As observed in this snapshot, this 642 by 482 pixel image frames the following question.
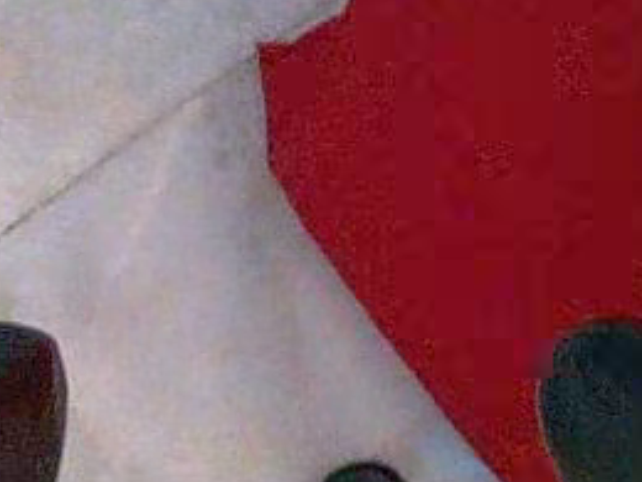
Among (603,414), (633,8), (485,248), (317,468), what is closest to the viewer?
(603,414)

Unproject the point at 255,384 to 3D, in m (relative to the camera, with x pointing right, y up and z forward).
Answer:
(-0.044, -0.095, 0.655)

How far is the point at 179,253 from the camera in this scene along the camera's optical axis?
26.44 inches

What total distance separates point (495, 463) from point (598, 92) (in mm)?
270

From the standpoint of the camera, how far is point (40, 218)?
67.7cm

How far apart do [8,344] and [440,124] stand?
43.2 cm

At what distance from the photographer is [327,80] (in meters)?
0.595

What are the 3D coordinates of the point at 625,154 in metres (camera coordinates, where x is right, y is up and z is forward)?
(0.127, 0.036, 0.429)

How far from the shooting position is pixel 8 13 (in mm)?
696

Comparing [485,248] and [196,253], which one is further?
[196,253]

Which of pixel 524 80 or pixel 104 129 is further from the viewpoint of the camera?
pixel 104 129

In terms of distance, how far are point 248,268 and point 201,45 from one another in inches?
6.23

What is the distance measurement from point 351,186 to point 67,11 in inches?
10.03

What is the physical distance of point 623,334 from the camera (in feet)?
0.317

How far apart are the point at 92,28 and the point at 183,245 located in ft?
0.549

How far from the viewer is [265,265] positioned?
26.31 inches

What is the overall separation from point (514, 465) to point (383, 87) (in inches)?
9.38

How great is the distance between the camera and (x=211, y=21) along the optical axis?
2.276ft

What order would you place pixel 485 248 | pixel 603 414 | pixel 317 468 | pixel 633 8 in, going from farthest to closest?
pixel 317 468, pixel 485 248, pixel 633 8, pixel 603 414

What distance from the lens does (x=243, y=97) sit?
0.686 meters

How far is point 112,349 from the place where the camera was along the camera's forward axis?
0.662 m

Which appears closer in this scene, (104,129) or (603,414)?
(603,414)

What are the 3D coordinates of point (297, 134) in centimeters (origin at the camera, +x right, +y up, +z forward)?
(-1.6, 6.6, 63.3)
